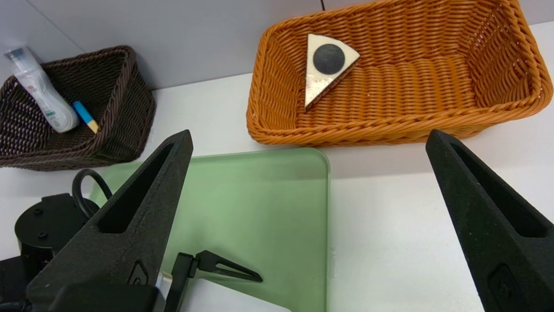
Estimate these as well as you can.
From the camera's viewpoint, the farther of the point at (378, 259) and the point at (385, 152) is the point at (385, 152).
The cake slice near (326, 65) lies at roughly 38.9 centimetres from the camera.
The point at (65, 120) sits 55.6 centimetres from the camera.
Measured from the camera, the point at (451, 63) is 39.5 centimetres away.
